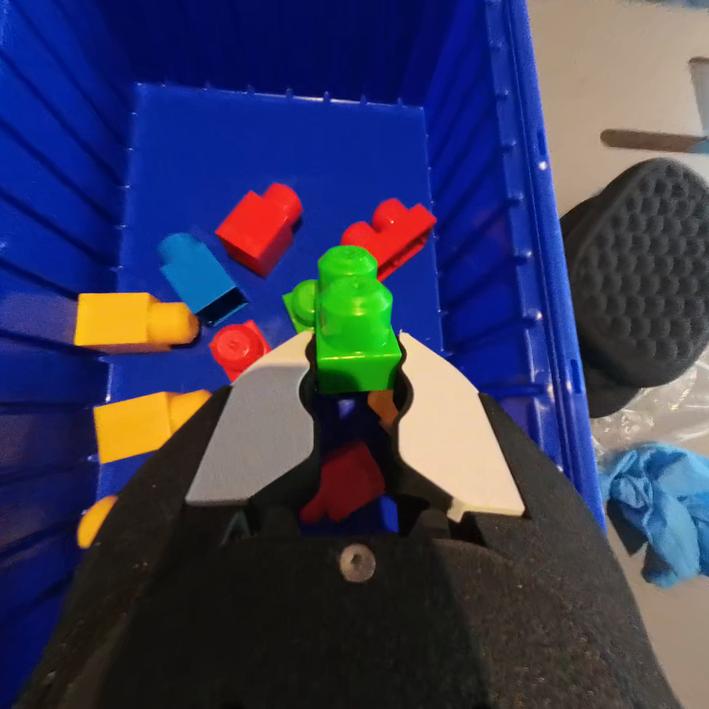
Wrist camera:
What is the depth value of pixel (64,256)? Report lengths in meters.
0.169 meters

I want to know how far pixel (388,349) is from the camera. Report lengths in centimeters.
11.2 centimeters

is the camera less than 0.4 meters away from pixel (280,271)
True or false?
true

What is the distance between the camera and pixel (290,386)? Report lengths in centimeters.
9.4 centimeters

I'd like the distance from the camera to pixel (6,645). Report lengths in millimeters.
131 millimeters

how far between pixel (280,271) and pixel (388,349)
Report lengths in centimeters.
14.5 centimeters

